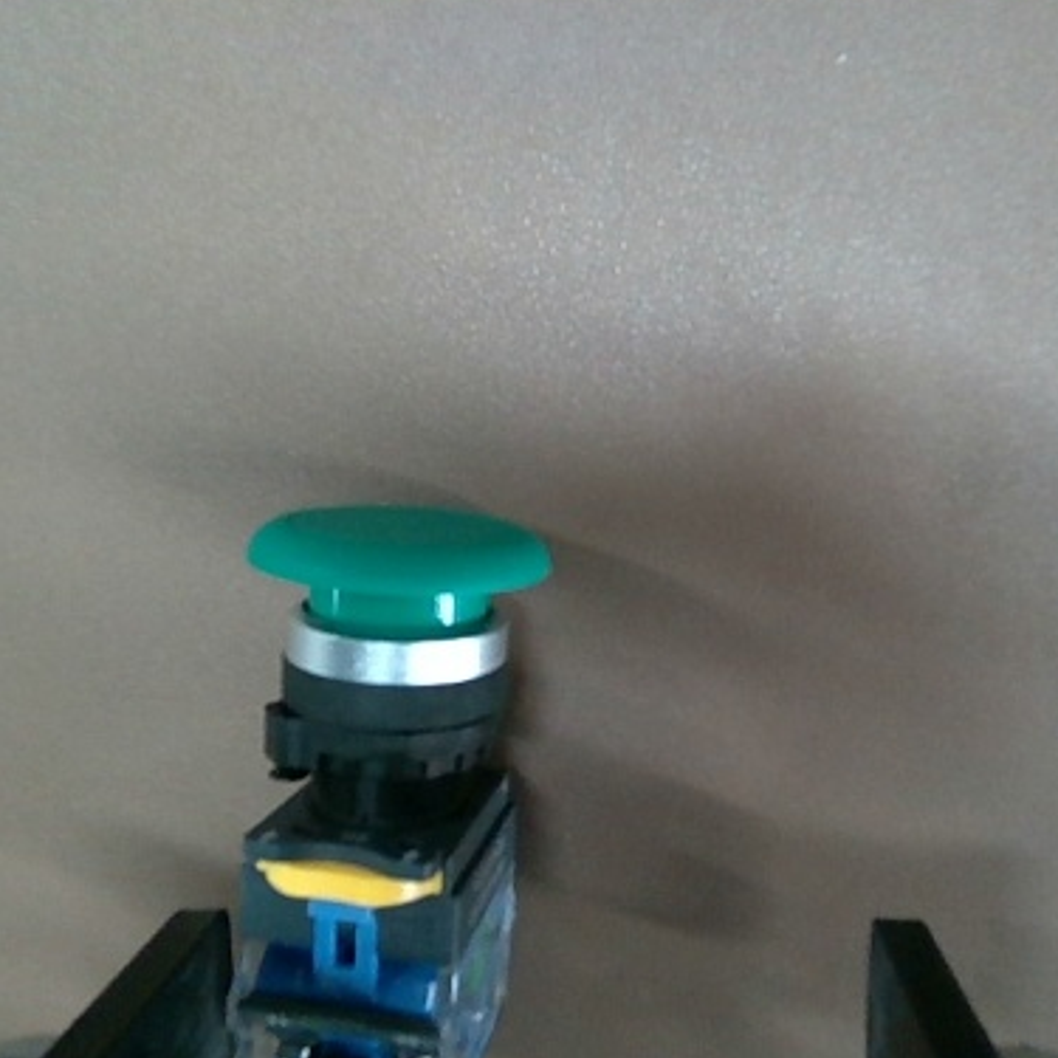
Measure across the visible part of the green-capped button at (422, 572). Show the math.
Physical span ≈ 3.5 cm
Edge pixels: (269, 572), (545, 572)
Apparent span = 545 − 269 = 276 px
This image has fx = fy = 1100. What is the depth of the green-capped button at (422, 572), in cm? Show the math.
Distance = focal length × physical span / apparent span = 1100 × 3.5 / 276 = 13.9 cm
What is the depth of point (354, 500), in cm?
16.5
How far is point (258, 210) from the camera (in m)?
0.159
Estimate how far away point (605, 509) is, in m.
0.160
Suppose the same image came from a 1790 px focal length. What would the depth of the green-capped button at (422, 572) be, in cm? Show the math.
Distance = focal length × physical span / apparent span = 1790 × 3.5 / 276 = 22.7 cm
